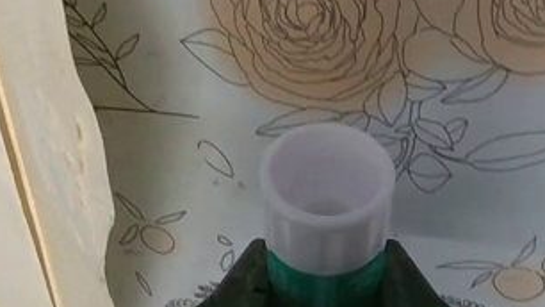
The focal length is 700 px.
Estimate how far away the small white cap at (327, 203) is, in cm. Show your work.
True span: about 2.2 cm
Endpoints: (327, 124), (327, 273)
Span in pixels = 273 - 124 = 149 px
Depth = focal length * true span / span in pixels = 700 * 2.2 / 149 = 10.3 cm
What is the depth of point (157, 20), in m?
0.14
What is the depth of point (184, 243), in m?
0.18
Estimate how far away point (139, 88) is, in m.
0.15
